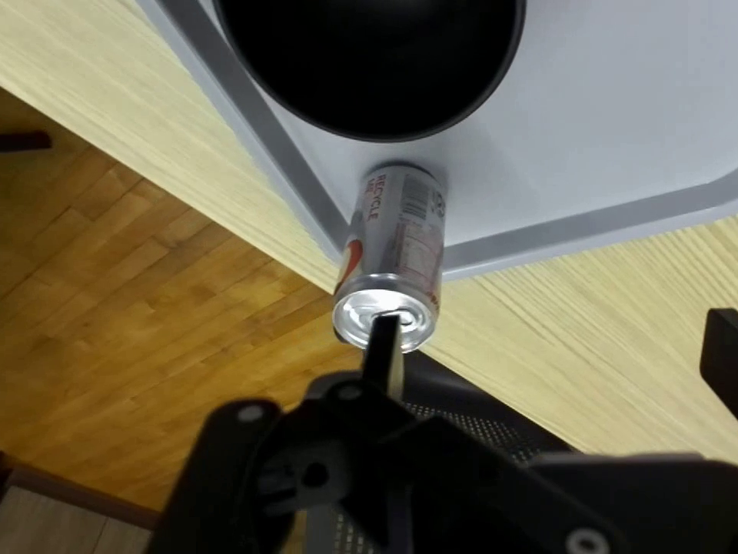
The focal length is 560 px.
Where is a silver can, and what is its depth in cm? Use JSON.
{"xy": [403, 222], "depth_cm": 30.6}
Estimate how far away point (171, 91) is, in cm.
31.8
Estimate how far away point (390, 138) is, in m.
0.261
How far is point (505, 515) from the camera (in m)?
0.074
